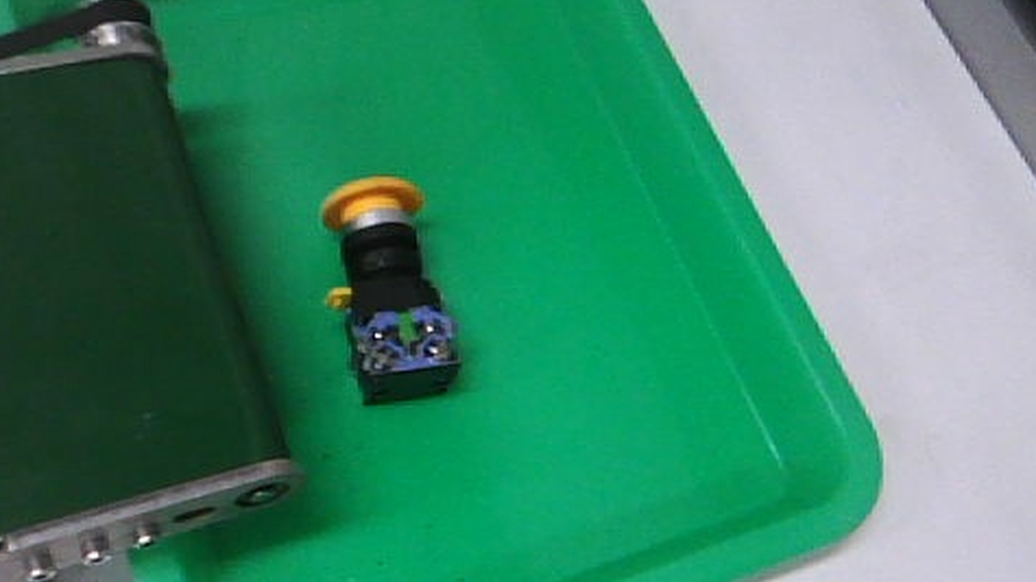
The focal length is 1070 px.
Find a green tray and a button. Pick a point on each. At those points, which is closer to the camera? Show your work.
Green tray: at (727, 389), depth ≈ 42.5 cm
Button: at (389, 293), depth ≈ 37.6 cm
Depths: 37.6 < 42.5
Closer to the camera: button
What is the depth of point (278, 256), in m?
0.411
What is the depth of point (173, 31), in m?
0.439
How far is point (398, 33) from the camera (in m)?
0.466
